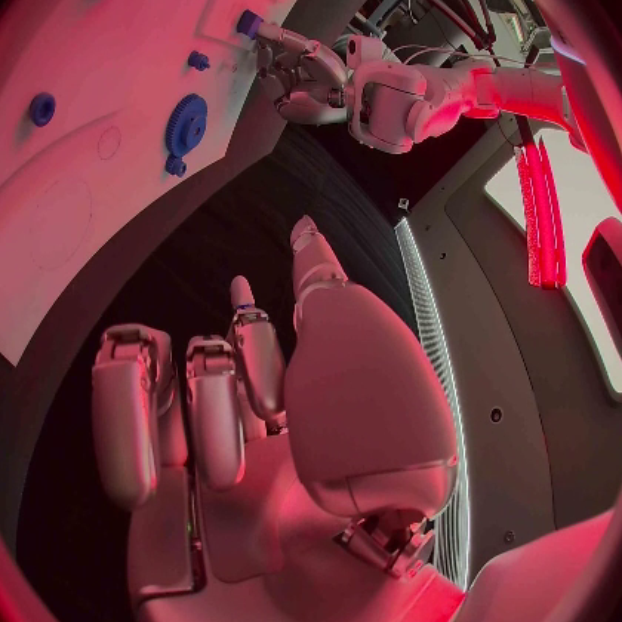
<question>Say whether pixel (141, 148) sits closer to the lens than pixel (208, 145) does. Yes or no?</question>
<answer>Yes</answer>
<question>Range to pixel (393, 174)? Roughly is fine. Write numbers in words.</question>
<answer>Eighty-eight inches</answer>
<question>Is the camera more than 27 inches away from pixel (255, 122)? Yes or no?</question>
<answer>No</answer>
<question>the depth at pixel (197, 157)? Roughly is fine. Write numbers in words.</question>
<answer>Nine inches</answer>
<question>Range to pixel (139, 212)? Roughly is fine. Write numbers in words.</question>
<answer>Seven inches</answer>
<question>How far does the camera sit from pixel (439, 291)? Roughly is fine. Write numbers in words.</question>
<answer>Sixty-five inches</answer>
